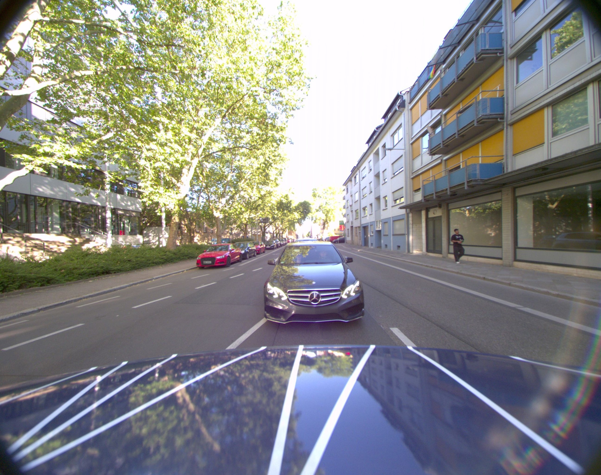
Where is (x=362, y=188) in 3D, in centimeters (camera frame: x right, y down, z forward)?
(908, -765, 3142)

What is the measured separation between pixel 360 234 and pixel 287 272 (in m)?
29.3

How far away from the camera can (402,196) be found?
18616 mm

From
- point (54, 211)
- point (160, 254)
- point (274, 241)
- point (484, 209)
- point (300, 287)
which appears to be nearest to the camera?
point (300, 287)

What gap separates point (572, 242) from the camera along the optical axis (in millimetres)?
12693

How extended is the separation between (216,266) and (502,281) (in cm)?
1248

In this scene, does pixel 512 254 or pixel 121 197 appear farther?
pixel 121 197

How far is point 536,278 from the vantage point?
7401 mm

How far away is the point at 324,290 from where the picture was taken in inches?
139

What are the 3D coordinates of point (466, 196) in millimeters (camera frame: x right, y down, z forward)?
(8762, -2290, 11244)

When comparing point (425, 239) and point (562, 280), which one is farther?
point (425, 239)

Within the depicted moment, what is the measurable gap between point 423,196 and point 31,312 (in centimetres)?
1662

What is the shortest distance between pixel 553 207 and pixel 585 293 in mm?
11064

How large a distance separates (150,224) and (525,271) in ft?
166

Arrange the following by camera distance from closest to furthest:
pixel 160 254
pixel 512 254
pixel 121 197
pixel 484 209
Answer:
pixel 512 254
pixel 484 209
pixel 160 254
pixel 121 197

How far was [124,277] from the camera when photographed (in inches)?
390

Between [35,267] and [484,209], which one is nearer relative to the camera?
[35,267]

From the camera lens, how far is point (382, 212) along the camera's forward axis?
76.4 feet

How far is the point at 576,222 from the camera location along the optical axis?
12702 millimetres

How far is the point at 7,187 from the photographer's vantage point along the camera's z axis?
6.61m

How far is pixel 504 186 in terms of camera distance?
889cm

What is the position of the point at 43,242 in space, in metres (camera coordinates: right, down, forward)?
(-16.59, 0.14, 13.54)

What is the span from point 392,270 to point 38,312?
40.6 feet
